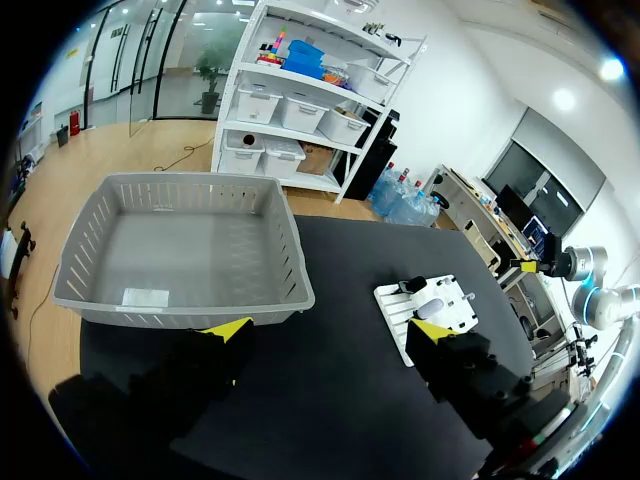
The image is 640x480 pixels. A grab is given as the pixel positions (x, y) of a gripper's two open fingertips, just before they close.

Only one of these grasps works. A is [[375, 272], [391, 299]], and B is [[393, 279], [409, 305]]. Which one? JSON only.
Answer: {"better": "B", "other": "slips"}

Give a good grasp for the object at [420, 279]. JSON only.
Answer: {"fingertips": [[399, 277], [414, 302]]}

